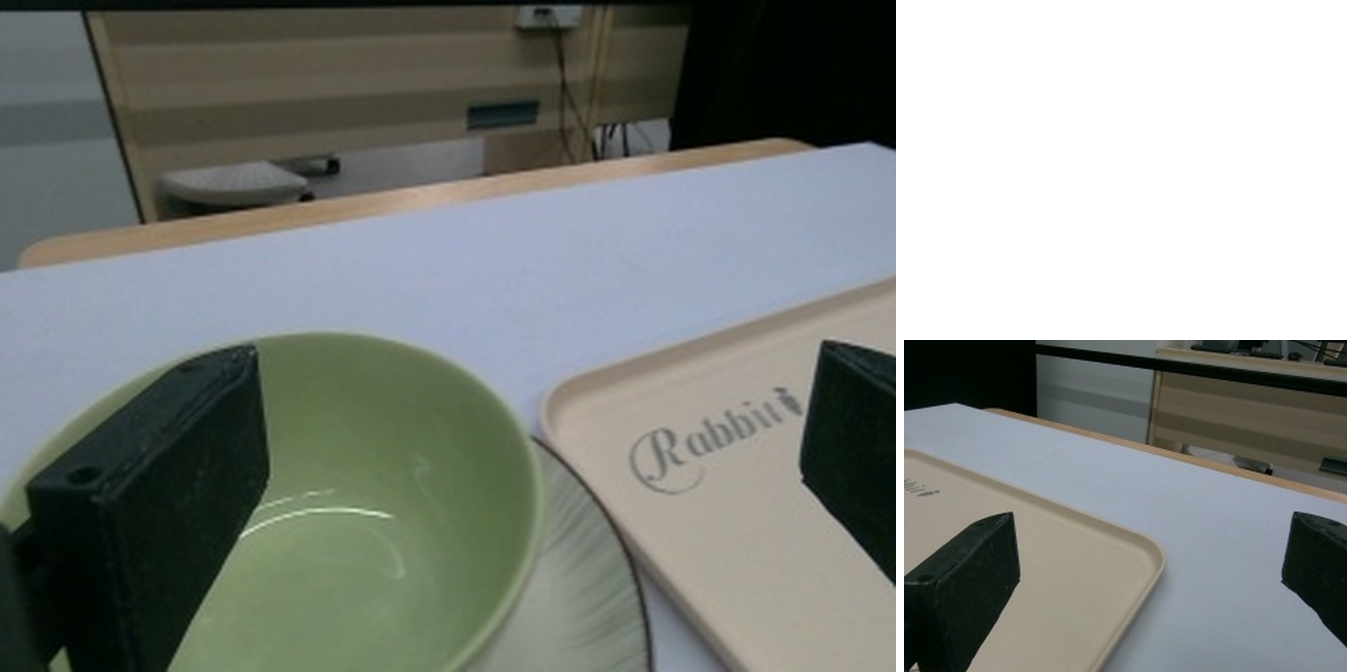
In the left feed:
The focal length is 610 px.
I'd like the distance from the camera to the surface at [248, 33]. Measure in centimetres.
120.7
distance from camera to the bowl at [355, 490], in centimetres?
20.4
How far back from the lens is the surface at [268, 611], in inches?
7.2
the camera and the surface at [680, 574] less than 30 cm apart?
yep
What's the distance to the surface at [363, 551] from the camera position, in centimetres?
19.6
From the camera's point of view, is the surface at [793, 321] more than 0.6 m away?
nope
